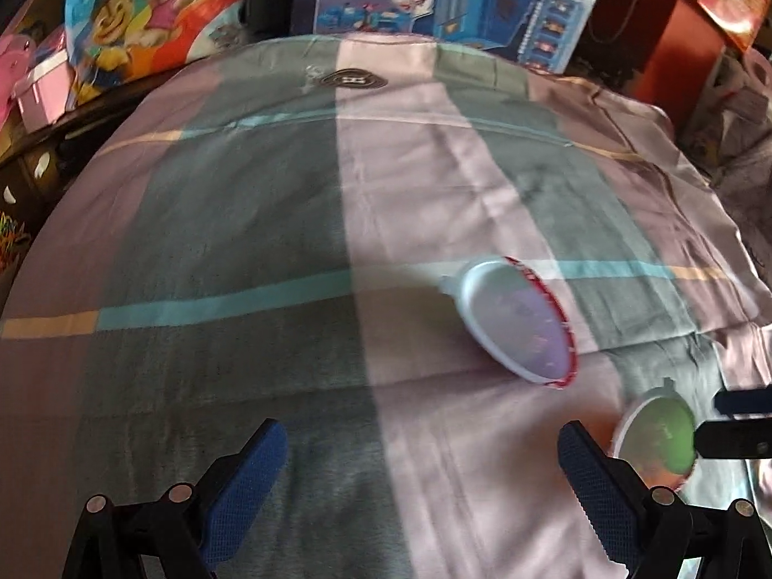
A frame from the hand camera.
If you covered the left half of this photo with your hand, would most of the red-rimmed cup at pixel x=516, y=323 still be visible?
yes
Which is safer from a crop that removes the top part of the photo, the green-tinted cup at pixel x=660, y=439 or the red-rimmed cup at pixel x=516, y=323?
the green-tinted cup
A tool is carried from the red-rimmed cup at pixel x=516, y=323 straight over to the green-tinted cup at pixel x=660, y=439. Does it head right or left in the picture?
right
